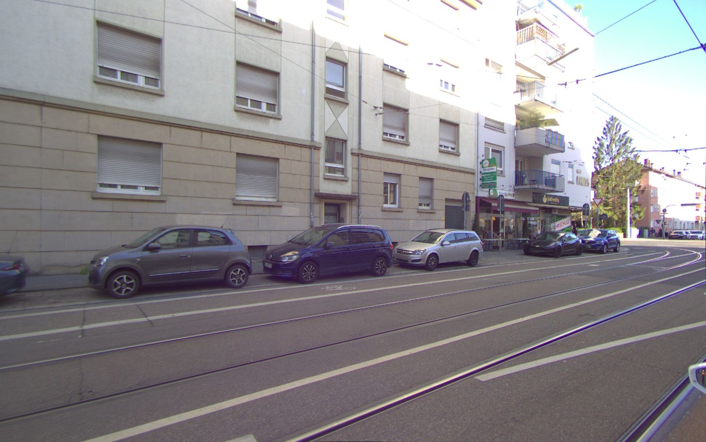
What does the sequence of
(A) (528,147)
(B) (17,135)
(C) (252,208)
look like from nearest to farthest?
(B) (17,135) < (C) (252,208) < (A) (528,147)

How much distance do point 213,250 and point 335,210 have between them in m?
7.95

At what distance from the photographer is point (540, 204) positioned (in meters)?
29.6

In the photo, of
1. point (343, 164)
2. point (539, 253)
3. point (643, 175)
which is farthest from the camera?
point (643, 175)

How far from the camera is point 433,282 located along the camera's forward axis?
31.8 ft

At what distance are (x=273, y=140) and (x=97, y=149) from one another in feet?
18.4

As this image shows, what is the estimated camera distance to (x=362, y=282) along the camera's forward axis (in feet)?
32.7

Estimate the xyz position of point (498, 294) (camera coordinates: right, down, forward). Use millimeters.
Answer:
(3172, 1507, 8050)

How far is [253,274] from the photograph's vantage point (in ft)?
36.4

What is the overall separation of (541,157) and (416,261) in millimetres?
19193

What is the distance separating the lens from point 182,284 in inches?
368

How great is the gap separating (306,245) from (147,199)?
5.38 metres

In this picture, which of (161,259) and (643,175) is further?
(643,175)

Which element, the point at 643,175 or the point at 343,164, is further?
the point at 643,175

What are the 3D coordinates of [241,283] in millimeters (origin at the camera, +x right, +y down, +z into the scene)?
(-3068, 1540, 9676)

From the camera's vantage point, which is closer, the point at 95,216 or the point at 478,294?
the point at 478,294

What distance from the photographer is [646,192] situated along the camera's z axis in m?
66.5

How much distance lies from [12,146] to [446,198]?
18.4 metres

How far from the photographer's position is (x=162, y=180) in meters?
11.7

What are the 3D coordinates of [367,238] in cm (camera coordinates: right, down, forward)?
(39, 47, 1201)

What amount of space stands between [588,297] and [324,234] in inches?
269

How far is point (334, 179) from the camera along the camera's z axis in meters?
15.8

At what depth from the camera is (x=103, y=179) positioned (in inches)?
429
